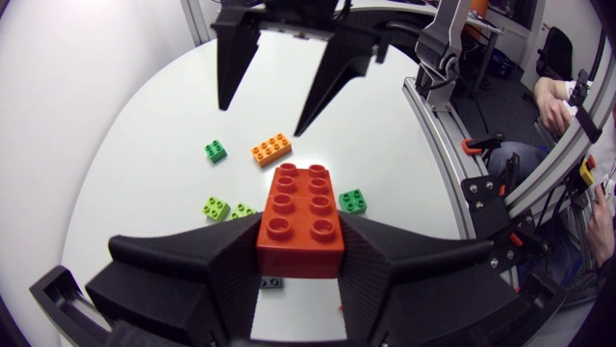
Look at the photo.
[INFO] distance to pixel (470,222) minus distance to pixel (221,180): -5 inches
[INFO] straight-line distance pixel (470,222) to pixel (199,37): 41 inches
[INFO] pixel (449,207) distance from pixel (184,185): 18 inches
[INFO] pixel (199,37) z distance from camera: 30 inches
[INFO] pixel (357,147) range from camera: 15 inches
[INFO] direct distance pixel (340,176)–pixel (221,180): 8 inches
